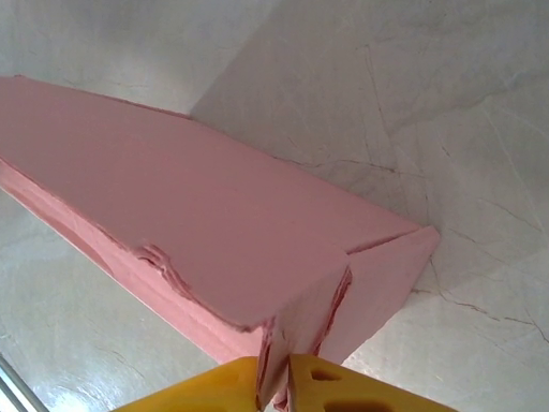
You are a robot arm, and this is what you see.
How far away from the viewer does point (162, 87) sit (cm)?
25.8 centimetres
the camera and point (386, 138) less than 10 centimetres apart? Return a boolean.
False
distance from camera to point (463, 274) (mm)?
174 millimetres
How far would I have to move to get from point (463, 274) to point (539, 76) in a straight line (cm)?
8.1 centimetres
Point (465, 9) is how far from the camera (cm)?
17.3 centimetres
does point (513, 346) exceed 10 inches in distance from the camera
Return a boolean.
False
